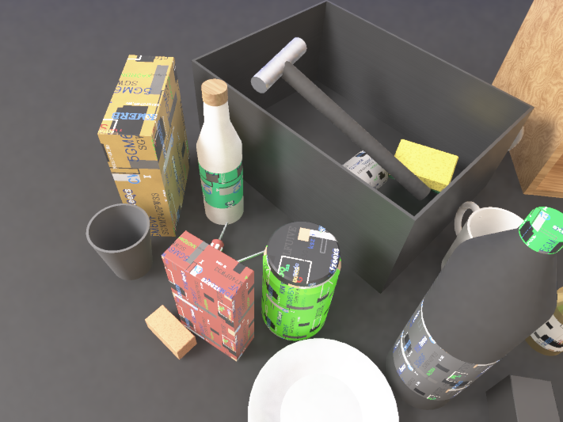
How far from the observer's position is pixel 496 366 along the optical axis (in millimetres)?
557

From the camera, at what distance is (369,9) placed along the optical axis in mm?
1115

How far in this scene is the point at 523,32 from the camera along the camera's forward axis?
2.619ft

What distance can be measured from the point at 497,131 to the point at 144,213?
21.21 inches

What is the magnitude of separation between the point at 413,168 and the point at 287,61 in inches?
9.80

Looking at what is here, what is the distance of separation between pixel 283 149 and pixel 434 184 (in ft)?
0.799

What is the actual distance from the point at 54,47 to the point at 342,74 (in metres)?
0.619

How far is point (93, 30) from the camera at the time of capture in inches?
38.92

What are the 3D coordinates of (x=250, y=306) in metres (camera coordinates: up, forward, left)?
(-0.104, 0.482, 0.034)

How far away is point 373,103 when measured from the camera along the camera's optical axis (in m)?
0.830

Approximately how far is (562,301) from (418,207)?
249 mm

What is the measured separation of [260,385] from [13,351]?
1.003ft

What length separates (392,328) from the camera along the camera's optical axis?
1.908 ft

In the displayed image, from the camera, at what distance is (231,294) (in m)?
0.416

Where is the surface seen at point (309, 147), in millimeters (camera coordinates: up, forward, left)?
(80, 549, -35)

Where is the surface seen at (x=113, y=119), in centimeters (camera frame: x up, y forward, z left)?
(10.7, 51.1, 19.5)

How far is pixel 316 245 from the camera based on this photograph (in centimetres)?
47.8

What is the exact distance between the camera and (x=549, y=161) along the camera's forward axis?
682mm

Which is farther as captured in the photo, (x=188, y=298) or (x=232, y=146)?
(x=232, y=146)
